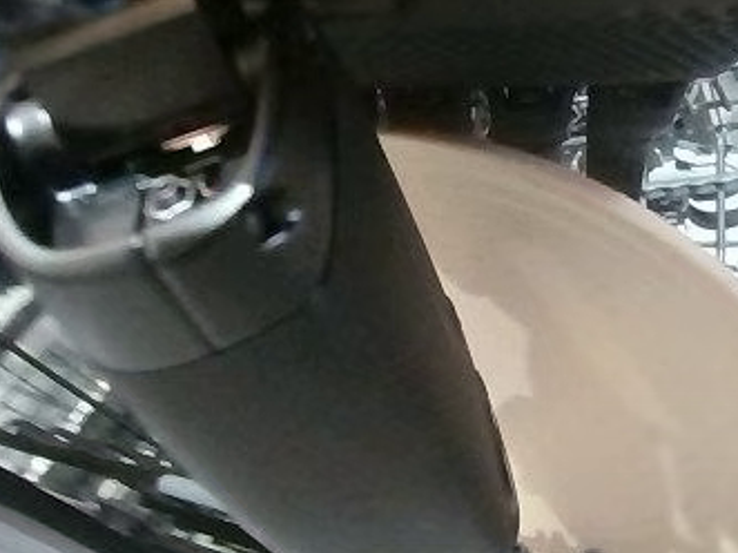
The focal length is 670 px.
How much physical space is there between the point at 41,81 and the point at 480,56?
0.121 ft

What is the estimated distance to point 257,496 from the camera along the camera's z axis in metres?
0.07

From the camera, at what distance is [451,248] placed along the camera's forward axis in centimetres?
11.7

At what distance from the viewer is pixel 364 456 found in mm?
72

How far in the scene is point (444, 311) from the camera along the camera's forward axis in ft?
0.25

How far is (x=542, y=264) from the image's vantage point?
112mm

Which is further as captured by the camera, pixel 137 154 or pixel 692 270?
pixel 692 270

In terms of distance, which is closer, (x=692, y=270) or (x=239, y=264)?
(x=239, y=264)

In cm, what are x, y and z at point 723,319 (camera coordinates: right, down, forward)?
(6.1, 0.7, 11.0)

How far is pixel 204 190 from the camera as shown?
5.5 centimetres

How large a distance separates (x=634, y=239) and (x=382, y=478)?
0.06m

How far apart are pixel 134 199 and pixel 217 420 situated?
0.02 m

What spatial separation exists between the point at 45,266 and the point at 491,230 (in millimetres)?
71

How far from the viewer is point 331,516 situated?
0.08 m

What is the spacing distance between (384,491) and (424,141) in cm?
5.1

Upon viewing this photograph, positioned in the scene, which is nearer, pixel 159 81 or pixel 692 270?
pixel 159 81

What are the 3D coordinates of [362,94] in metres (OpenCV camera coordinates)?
(0.000, -0.018, 0.072)

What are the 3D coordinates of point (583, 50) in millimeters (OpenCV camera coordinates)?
(20, -21, 65)

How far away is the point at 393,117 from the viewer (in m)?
0.10

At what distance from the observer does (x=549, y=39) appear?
62mm
